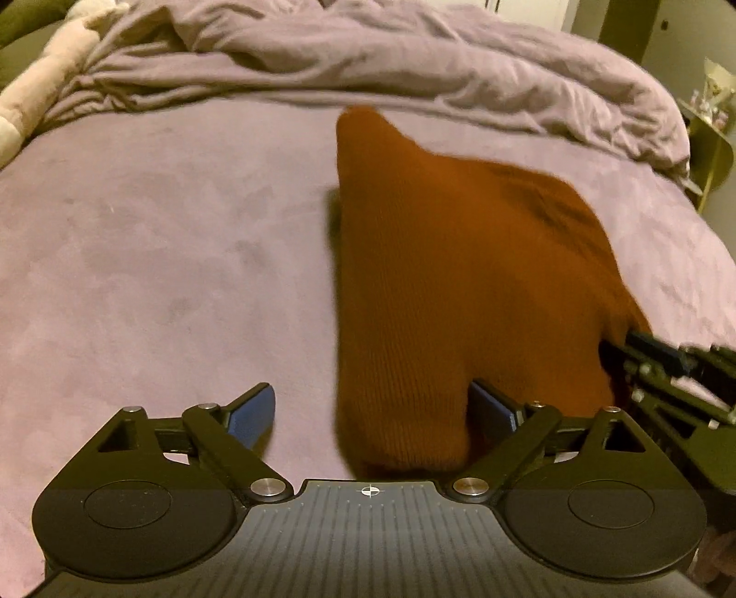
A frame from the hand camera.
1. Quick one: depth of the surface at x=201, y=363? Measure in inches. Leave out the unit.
7.2
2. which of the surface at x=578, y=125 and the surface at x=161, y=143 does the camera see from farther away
surface at x=578, y=125
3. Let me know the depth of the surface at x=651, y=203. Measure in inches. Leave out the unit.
15.3
